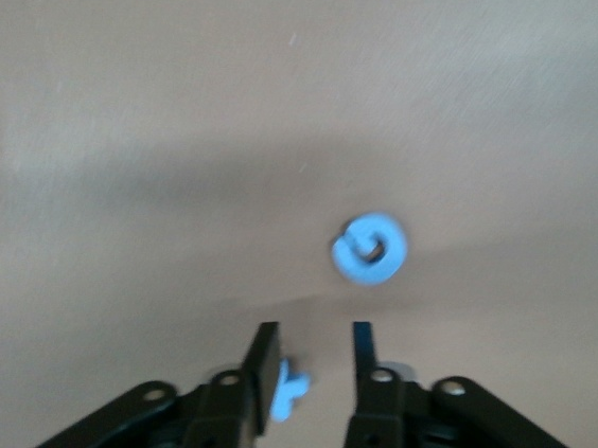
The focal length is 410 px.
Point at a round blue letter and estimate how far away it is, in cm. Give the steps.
Pixel: (370, 249)
Edge pixels: (344, 275), (397, 222)
Size in the image = √((397 − 344)² + (275 − 222)²) = 75 px
Actual size ≈ 3.5 cm
Depth = focal length × actual size / size in the image = 410 × 3.5 / 75 = 19.1 cm
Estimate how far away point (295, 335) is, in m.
0.204
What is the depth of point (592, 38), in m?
0.183
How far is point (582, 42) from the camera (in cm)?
18.3
